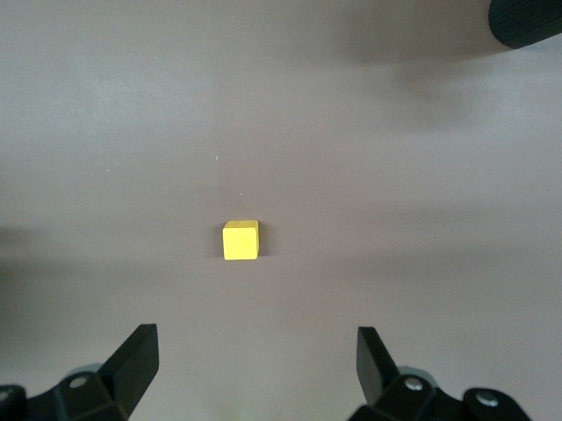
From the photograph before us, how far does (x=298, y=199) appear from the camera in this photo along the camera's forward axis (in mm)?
542

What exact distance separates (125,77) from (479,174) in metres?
0.56

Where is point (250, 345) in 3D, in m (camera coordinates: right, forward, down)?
(-0.058, 0.599, 0.236)

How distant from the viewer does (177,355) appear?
605 mm

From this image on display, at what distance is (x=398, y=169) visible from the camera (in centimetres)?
53.1

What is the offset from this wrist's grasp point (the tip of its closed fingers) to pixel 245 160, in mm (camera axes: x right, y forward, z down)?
(-48, 366, -139)

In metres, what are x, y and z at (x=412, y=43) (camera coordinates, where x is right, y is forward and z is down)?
(0.188, 0.491, -0.246)

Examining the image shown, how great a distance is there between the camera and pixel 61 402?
0.10 m

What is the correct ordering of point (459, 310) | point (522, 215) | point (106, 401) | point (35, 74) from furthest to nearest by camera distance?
1. point (459, 310)
2. point (522, 215)
3. point (35, 74)
4. point (106, 401)

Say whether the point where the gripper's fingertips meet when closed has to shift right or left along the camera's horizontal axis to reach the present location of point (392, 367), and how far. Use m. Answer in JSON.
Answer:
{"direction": "right", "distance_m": 0.048}

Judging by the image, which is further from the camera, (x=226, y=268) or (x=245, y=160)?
(x=226, y=268)

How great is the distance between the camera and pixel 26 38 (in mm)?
493

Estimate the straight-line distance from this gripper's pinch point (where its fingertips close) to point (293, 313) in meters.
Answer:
0.44

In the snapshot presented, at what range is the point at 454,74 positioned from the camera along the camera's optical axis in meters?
0.50

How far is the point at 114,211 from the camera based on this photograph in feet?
1.80

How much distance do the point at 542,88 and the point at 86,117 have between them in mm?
690

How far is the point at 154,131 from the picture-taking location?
520 mm

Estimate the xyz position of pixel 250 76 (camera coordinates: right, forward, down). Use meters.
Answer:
(-0.048, 0.502, -0.201)

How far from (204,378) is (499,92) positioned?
0.68m

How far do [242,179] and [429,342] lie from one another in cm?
43.2

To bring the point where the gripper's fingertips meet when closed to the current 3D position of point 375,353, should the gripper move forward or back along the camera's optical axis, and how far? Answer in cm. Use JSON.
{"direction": "back", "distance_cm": 4.1}

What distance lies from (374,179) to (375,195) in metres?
0.03

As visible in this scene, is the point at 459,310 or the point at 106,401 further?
the point at 459,310

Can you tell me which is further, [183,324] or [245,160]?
[183,324]

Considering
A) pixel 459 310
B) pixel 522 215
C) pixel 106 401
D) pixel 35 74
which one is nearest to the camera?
pixel 106 401

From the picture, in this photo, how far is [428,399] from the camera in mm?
98

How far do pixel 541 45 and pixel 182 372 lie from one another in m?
0.78
